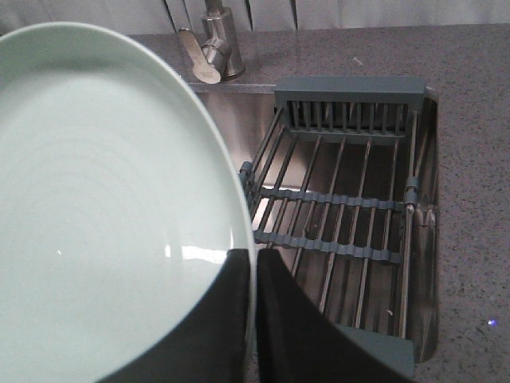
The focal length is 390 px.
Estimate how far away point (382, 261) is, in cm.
36.0
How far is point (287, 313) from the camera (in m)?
0.08
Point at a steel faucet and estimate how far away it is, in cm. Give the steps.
Location: (217, 60)
Edges: (202, 15), (221, 79)
Size in the image = sqrt((221 - 202)^2 + (79 - 15)^2) = 67 px
Physical size ≈ 9.0 cm
Depth = focal length * physical size / size in the image = 390 * 9.0 / 67 = 52.4 cm
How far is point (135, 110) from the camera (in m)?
0.16
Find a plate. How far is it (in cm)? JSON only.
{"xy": [124, 213], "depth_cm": 15.7}
